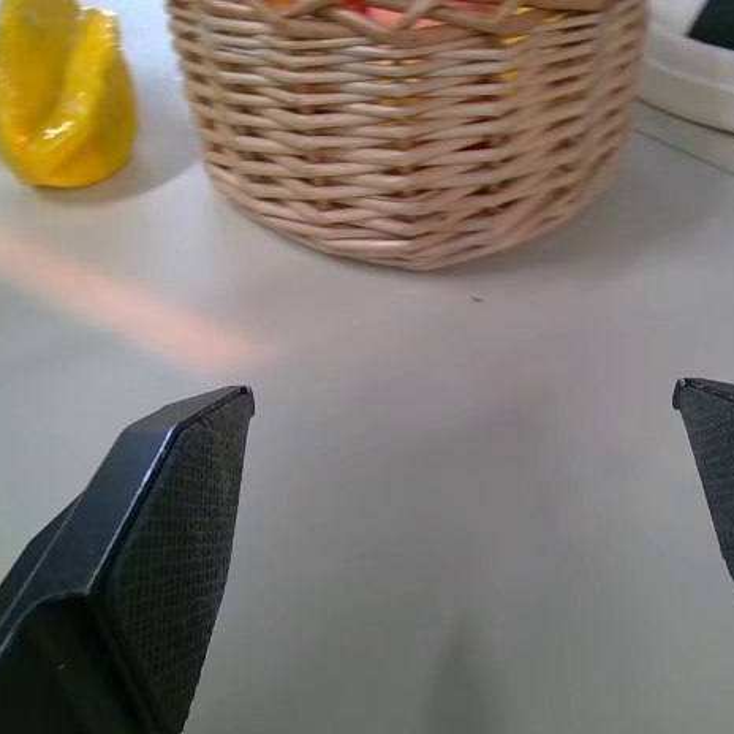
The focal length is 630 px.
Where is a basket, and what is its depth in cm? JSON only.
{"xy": [396, 133], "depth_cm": 20.0}
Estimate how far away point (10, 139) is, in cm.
26.5
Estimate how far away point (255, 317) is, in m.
0.226
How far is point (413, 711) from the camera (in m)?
0.128
